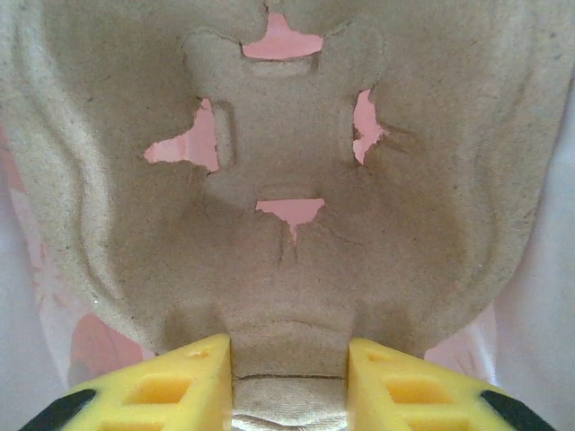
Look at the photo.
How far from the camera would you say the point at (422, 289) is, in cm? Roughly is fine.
about 9 centimeters
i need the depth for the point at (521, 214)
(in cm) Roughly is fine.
about 8 centimeters
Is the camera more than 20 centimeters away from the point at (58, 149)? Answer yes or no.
no
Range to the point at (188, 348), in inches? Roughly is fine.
about 3 inches
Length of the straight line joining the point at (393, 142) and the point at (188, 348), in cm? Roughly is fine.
about 7 centimeters
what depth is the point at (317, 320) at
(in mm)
about 84 millimeters
